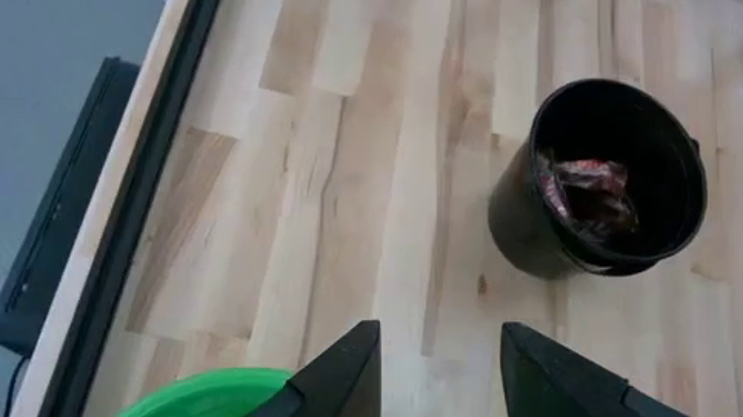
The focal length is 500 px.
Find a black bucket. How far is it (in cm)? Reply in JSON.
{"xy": [600, 120], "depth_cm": 41.3}
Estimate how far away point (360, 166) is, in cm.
43.9
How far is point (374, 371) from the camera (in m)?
0.087
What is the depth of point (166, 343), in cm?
36.0
